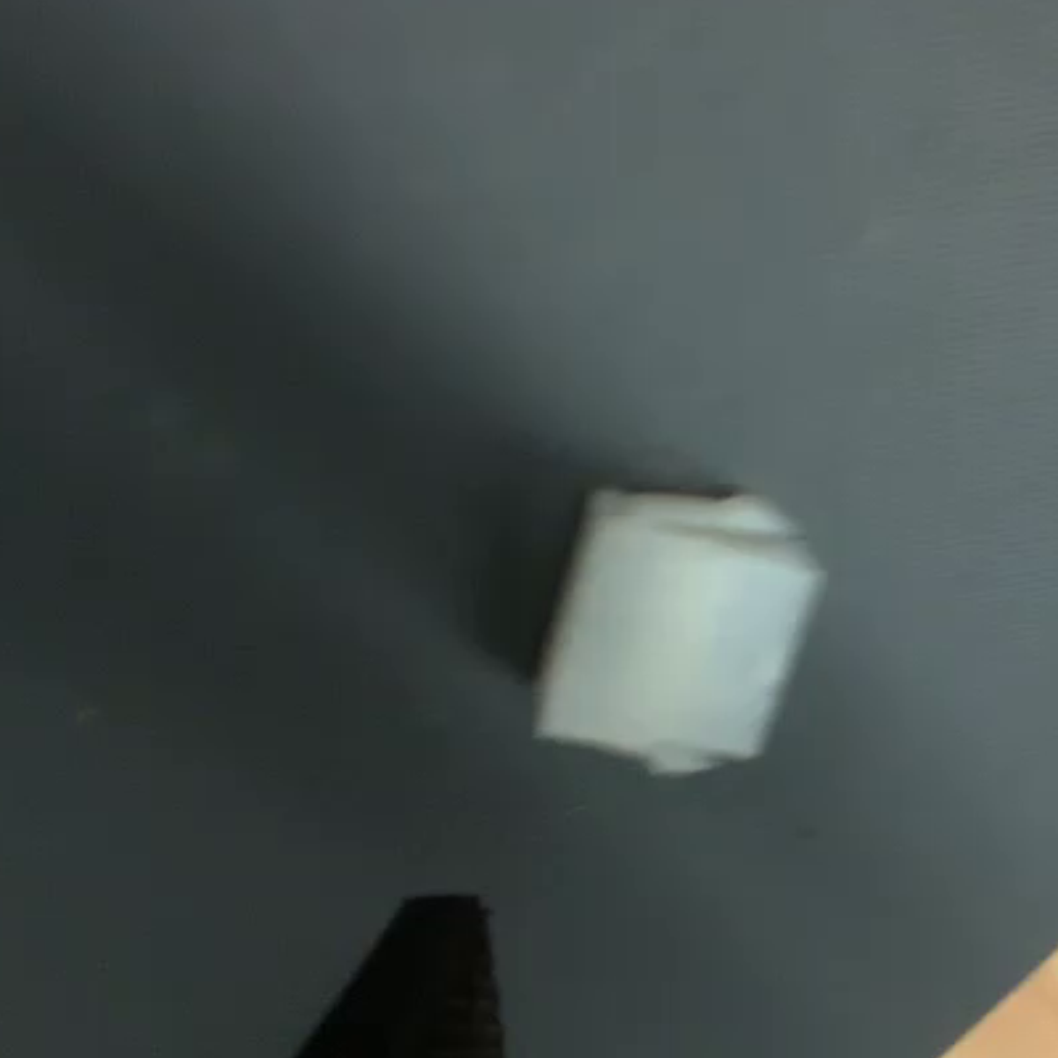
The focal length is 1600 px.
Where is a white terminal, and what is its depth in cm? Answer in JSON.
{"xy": [694, 591], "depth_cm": 16.1}
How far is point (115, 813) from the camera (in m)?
0.168
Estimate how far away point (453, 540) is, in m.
0.165
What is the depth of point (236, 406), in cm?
15.6
